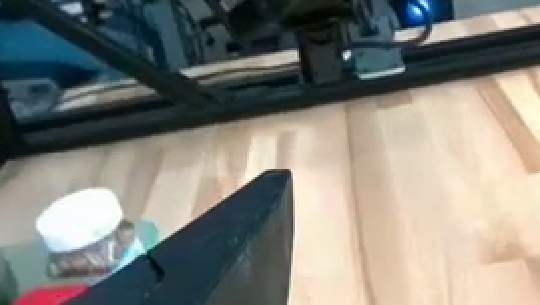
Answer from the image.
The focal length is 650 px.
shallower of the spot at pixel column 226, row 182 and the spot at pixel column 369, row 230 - the spot at pixel column 369, row 230
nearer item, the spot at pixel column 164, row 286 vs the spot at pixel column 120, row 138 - the spot at pixel column 164, row 286
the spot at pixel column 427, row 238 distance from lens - 0.474 m
